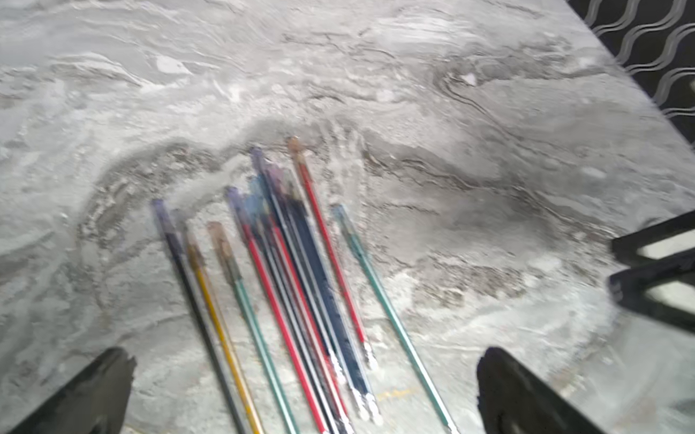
Question: Which is at less depth: point (317, 269) or point (665, 356)?
Answer: Point (317, 269).

Question: how far is it point (521, 431) to point (474, 420)
Answer: 24.9 centimetres.

Question: What's the distance to point (158, 296) from the camera position?
Answer: 26.1 centimetres.

Question: Which has more distance from the camera: point (474, 420) or point (592, 143)?
Answer: Point (592, 143).

Question: Point (302, 147) from point (158, 296), distance?
Answer: 17.6 centimetres.

Question: Quick one: depth of point (521, 431)?
Answer: 9.0 centimetres.

Question: I want to know how far point (302, 147) is from the camera.
Answer: 34.7 centimetres.

